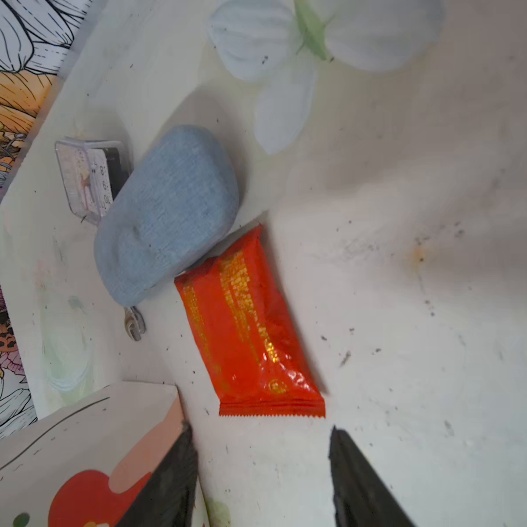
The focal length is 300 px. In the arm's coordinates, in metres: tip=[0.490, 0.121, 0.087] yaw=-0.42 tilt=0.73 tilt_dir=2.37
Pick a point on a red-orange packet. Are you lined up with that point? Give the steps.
Red-orange packet: at (237, 312)
Where the gripper would land if lowered straight down: (351, 358)
Gap right in the picture ≈ -0.060 m
Gap up in the picture ≈ 0.015 m
Picture right, in the arm's axes = (cos(yaw), sin(yaw)) = (cos(-0.42), sin(-0.42)) = (0.913, -0.408)
Picture up, in the arm's axes = (-sin(yaw), cos(yaw)) = (0.408, 0.913)
Move = gap right * picture right + gap up * picture up = -0.060 * (0.913, -0.408) + 0.015 * (0.408, 0.913) = (-0.049, 0.038) m
Target = tip + move = (0.490, 0.121) + (-0.049, 0.038) = (0.441, 0.159) m
Distance to move = sqrt((-0.049)^2 + 0.038^2) = 0.062 m
Lined up (within 0.02 m)? 0.062 >= 0.02, so no
